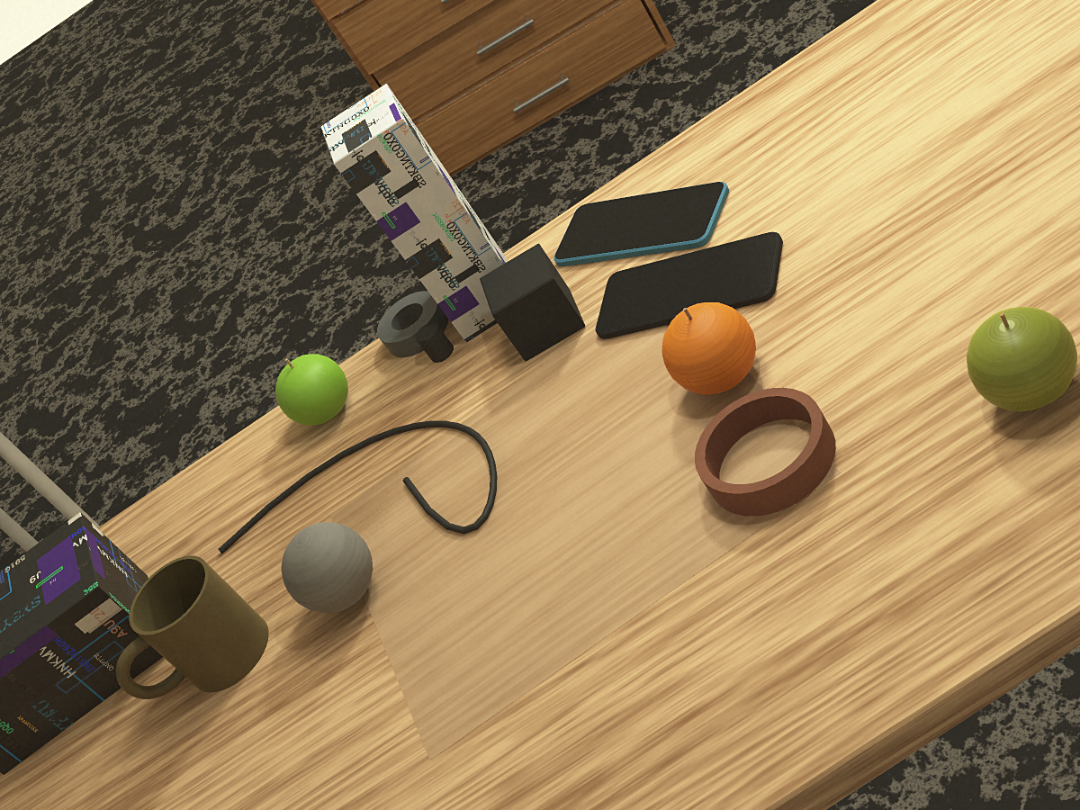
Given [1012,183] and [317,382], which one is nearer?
[1012,183]

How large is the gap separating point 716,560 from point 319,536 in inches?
11.70

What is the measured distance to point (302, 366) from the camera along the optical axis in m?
1.32

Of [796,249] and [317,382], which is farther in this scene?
[317,382]

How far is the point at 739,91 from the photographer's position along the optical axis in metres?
2.95

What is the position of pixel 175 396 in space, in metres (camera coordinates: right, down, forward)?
(-0.744, -0.017, 3.213)

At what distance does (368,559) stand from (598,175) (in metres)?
1.94

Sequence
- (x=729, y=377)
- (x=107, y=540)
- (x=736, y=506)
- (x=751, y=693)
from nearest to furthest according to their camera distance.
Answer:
(x=751, y=693) → (x=736, y=506) → (x=729, y=377) → (x=107, y=540)

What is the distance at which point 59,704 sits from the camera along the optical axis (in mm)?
1225

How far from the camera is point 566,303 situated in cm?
124.3

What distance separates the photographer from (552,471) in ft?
3.81

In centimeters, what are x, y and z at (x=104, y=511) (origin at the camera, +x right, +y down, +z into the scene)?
(-84.3, 20.7, 304.6)

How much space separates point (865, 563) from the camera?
0.96 metres

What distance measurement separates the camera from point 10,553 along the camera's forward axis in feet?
10.22

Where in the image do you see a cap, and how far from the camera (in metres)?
(434, 342), 1.315 metres

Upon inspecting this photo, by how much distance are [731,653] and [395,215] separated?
0.47 m

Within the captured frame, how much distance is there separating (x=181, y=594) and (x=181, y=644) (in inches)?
2.65

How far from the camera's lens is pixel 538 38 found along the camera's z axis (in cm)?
310.5
